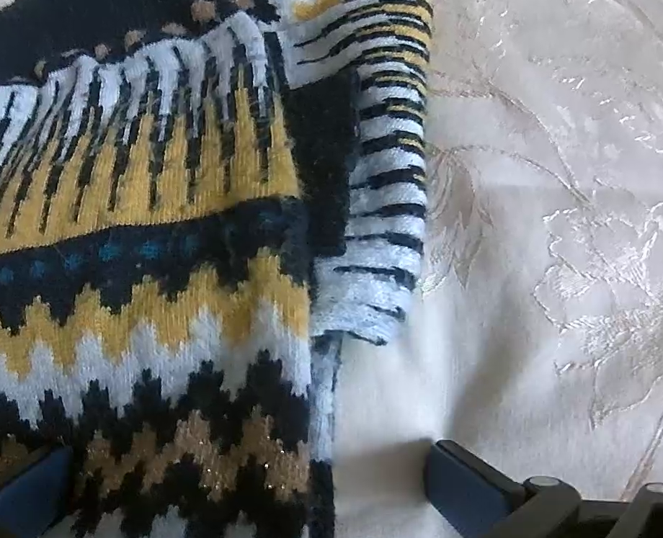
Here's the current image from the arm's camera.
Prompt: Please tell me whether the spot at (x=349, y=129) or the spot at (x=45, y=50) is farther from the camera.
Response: the spot at (x=45, y=50)

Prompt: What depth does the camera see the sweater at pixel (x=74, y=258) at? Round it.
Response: 0.15 m

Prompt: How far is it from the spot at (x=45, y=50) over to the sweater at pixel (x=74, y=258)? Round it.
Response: 0.13 m

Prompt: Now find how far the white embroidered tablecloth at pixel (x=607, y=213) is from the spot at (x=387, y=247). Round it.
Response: 0.08 m

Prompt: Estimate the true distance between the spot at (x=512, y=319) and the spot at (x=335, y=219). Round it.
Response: 0.06 m

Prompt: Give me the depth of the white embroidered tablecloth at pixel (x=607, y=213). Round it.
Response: 0.16 m

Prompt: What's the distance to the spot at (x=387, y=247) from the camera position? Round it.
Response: 0.15 m

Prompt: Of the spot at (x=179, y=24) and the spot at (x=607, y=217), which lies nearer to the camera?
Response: the spot at (x=607, y=217)

